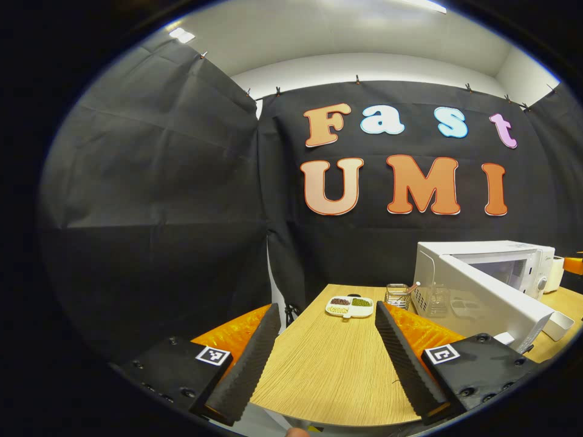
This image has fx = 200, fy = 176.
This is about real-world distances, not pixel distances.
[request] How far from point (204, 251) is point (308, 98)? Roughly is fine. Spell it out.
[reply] One hundred sixteen centimetres
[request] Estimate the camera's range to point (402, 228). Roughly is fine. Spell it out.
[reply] Seventy-nine centimetres
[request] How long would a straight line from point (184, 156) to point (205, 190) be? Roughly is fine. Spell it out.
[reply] Nineteen centimetres
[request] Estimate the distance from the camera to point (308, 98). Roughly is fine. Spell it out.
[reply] One hundred four centimetres
